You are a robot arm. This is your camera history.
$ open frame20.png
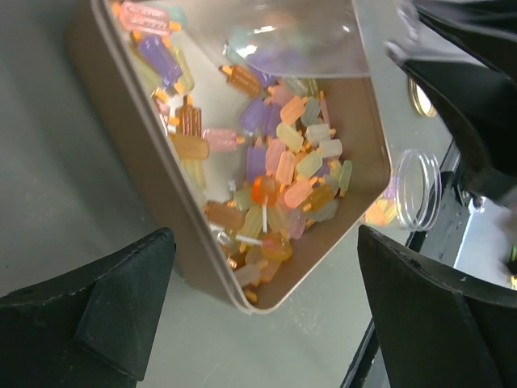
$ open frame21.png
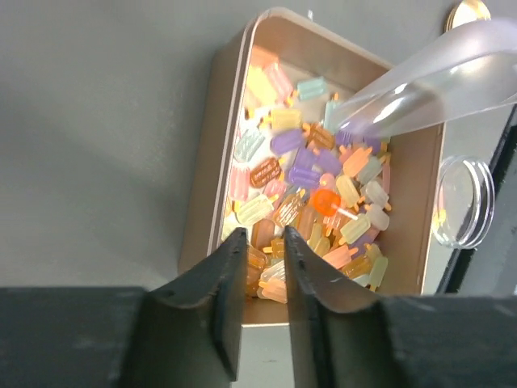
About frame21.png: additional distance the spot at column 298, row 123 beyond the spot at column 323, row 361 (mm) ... 195
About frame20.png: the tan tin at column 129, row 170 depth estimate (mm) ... 177
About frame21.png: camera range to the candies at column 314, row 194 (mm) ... 259
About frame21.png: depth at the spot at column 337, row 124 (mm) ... 273
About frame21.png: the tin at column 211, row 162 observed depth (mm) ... 187
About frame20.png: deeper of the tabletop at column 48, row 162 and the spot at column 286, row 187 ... spot at column 286, row 187
